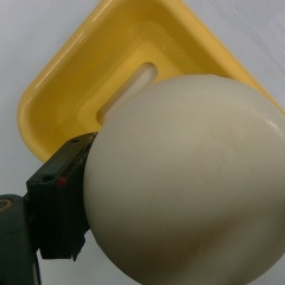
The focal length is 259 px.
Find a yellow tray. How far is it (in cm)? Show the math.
Position in the image: (58, 89)
Edges: (24, 94), (217, 41)
Size in pixels = √((217 - 24)² + (94 - 41)²) = 200 px
Physical size ≈ 8.5 cm
Distance = focal length × physical size / size in pixels = 259 × 8.5 / 200 = 11.0 cm
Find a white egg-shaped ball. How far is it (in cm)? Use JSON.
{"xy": [196, 178], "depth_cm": 6.8}
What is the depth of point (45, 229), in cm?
7.0
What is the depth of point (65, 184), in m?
0.070
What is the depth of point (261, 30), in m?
0.134
